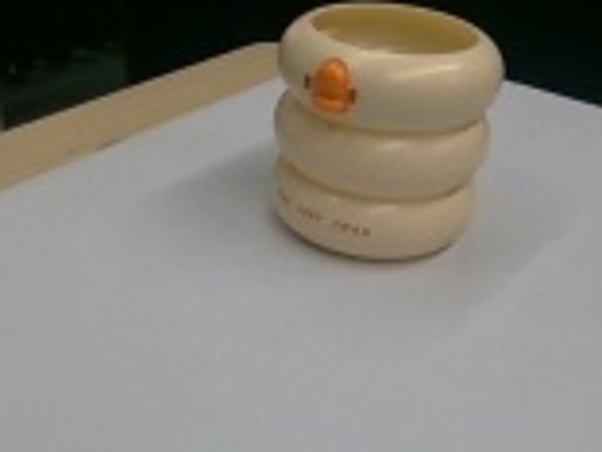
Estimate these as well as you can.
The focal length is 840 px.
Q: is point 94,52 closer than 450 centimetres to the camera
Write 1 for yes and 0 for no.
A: 1
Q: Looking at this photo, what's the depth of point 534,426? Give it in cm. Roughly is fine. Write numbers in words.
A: Thirty centimetres
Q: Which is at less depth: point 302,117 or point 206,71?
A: Point 302,117
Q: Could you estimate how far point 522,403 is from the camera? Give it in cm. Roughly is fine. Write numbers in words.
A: Thirty-one centimetres
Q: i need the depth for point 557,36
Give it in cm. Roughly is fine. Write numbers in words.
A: Eighty-six centimetres
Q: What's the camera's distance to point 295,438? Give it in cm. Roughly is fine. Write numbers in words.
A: Twenty-nine centimetres
